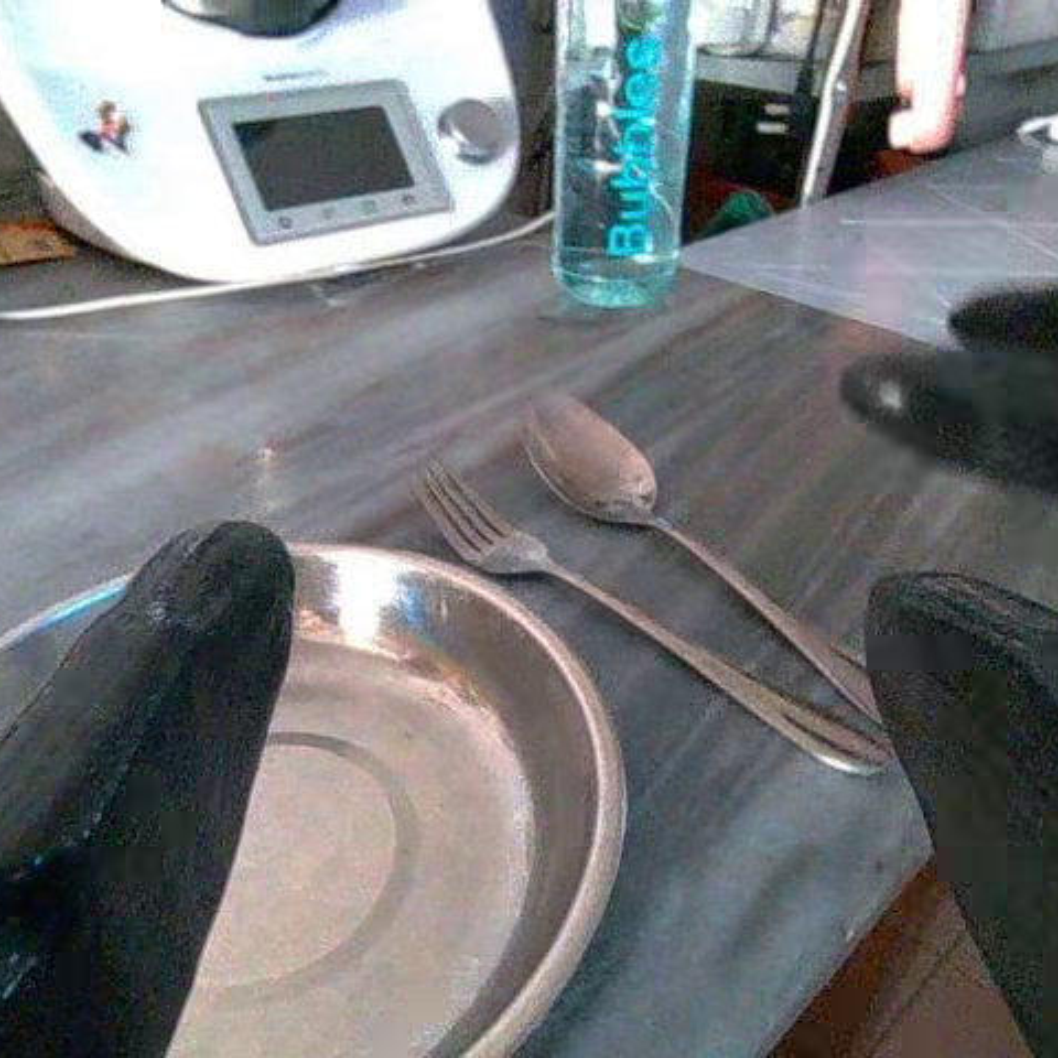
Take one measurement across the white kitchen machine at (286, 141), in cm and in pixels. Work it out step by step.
Real size ≈ 27.7 cm
Edges: (27, 141), (516, 141)
Apparent size = 516 − 27 = 489 px
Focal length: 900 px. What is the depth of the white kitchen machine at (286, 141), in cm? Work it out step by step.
Distance = focal length × real size ÷ apparent size = 900 × 27.7 ÷ 489 = 51.0 cm
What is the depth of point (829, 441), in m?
0.377
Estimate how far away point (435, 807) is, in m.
0.218
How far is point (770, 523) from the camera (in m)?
0.327
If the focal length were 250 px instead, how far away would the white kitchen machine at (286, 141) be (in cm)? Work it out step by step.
Distance = focal length × real size ÷ apparent size = 250 × 27.7 ÷ 489 = 14.2 cm
